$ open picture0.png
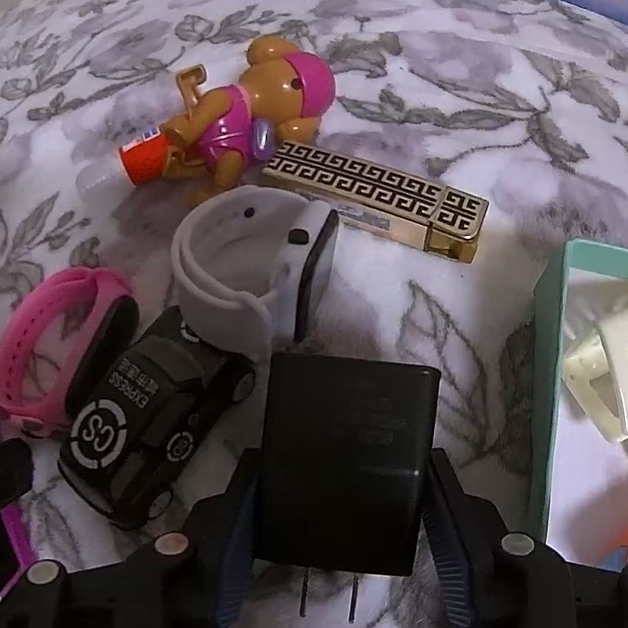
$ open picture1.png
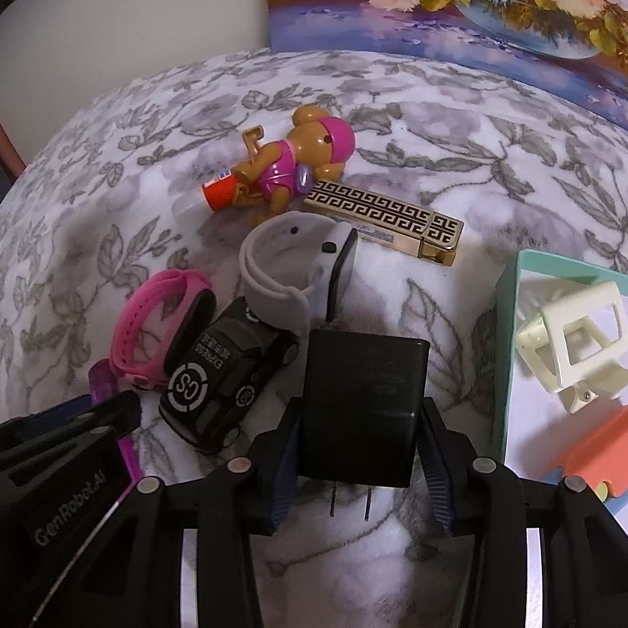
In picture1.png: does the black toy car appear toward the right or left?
Left.
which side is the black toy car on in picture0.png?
Left.
